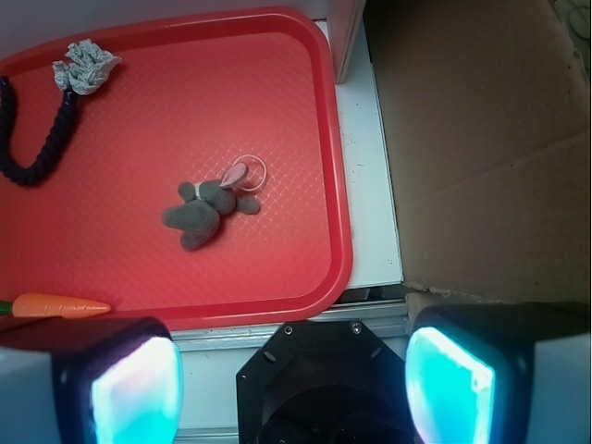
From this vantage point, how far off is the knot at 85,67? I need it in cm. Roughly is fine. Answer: Approximately 29 centimetres.
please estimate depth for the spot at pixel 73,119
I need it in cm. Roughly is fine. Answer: Approximately 30 centimetres.
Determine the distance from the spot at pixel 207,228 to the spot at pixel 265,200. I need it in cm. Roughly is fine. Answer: Approximately 6 centimetres.
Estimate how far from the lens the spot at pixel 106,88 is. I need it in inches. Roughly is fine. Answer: Approximately 12 inches.
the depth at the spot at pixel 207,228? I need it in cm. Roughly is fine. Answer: Approximately 26 centimetres.
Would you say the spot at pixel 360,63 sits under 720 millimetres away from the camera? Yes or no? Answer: Yes.
